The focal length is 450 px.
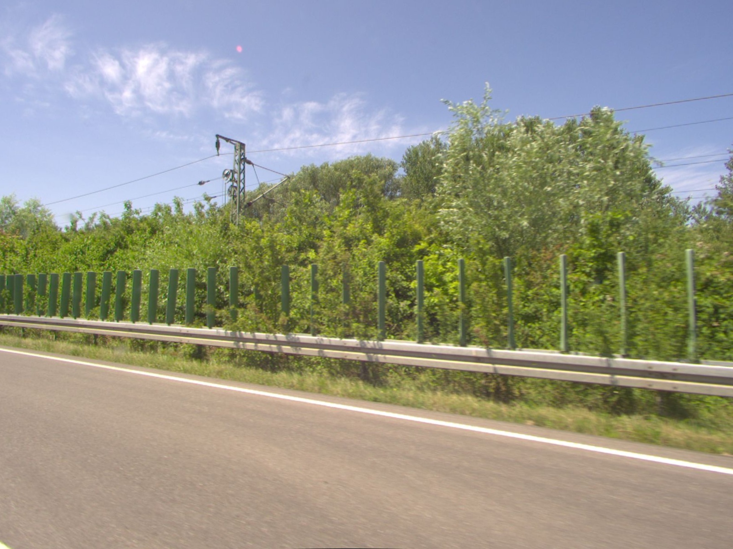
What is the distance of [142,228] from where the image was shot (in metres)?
16.1

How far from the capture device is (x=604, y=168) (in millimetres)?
8390

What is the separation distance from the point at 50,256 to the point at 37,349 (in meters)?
9.27

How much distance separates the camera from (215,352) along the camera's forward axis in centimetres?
918

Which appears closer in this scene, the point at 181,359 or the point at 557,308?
the point at 557,308

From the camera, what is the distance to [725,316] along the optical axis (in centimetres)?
674

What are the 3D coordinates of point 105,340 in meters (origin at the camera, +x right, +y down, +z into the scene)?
(-6.76, 1.65, 11.32)

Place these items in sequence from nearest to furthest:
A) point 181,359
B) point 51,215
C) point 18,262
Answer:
point 181,359
point 18,262
point 51,215

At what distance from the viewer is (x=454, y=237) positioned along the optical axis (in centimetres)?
912

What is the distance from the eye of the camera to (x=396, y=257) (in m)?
10.5

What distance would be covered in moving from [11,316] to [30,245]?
906cm

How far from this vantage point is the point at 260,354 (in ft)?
29.4

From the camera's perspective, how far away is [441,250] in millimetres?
10420

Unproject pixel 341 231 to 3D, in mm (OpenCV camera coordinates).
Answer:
(-631, -1022, 11019)

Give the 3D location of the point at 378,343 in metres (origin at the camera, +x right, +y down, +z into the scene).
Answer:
(0.18, 1.00, 6.76)

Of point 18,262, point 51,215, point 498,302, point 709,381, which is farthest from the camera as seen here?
point 51,215

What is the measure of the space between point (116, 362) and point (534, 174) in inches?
354

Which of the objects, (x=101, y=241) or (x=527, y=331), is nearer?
(x=527, y=331)

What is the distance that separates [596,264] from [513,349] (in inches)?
111

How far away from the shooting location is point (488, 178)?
30.8ft

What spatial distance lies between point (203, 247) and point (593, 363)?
10.7 metres

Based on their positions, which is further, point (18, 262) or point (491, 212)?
point (18, 262)

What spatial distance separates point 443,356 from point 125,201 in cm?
1447
